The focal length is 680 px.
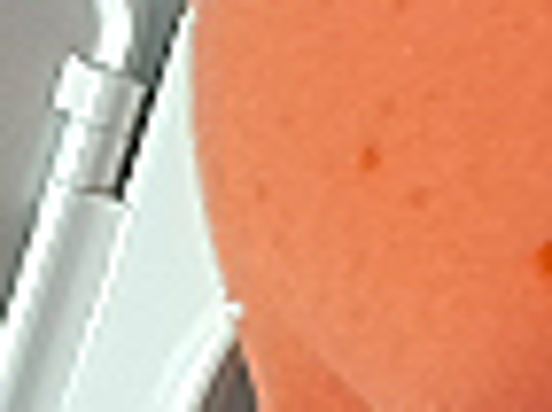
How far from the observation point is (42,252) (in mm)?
264

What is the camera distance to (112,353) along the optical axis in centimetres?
26.2

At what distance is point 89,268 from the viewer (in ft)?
0.873

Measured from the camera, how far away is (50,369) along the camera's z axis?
26.8 centimetres

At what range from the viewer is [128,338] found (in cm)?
25.9
